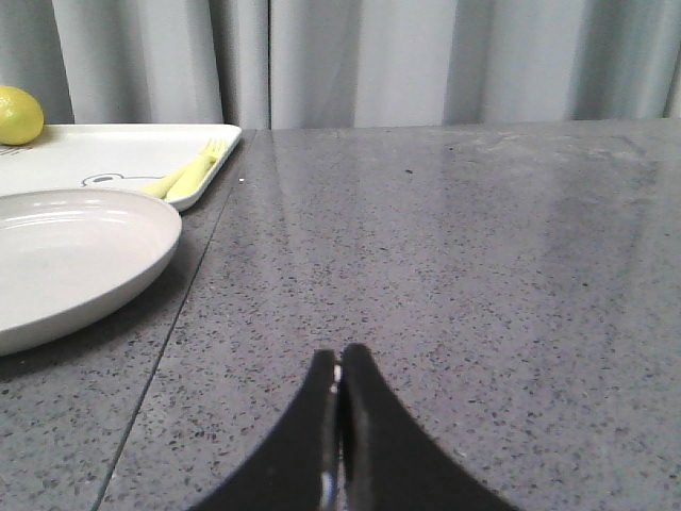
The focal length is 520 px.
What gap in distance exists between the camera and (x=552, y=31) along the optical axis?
67.1 cm

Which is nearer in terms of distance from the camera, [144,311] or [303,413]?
[303,413]

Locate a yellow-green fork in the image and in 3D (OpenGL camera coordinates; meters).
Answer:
(192, 174), at (-0.132, 0.062, -0.476)

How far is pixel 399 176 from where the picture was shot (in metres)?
0.511

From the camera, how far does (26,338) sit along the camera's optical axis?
24.1 centimetres

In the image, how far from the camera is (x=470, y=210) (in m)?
0.427

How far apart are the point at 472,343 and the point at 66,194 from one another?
1.042 feet

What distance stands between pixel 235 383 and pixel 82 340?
0.303 feet

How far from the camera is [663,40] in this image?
67.3cm

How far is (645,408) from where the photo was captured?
22.5cm

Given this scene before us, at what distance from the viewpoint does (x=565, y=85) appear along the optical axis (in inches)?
27.46

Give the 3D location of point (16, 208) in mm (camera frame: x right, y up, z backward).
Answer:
(-238, 26, -392)

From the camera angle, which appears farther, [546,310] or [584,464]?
[546,310]

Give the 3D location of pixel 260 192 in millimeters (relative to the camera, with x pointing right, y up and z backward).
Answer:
(-69, 46, -472)

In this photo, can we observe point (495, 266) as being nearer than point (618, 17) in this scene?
Yes

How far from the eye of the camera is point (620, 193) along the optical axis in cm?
45.8

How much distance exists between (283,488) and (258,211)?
1.235ft

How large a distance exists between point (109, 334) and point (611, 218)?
0.362 meters
